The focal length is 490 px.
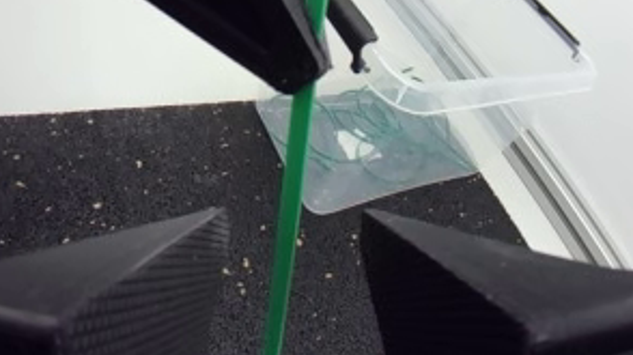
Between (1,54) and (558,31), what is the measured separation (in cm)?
55.1

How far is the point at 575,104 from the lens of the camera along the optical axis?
54.6cm

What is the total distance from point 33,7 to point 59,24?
0.141 ft

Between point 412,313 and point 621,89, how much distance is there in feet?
1.746

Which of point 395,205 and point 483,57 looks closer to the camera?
point 395,205

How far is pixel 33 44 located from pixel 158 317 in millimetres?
442

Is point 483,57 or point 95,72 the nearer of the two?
point 95,72

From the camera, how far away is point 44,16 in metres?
0.439

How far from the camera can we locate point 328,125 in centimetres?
46.5

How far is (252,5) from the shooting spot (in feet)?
0.291

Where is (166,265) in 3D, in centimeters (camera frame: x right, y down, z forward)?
(-2.7, 1.7, 8.7)

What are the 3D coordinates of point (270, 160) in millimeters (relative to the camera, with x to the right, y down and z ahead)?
(-41, -15, 438)

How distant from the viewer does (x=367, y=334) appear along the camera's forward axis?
0.368m

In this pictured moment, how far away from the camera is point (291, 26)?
8.8cm

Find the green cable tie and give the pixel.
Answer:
(298, 149)

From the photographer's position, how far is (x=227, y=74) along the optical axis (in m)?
0.495

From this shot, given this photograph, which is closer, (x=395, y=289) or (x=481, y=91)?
(x=395, y=289)

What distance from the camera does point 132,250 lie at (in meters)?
0.082
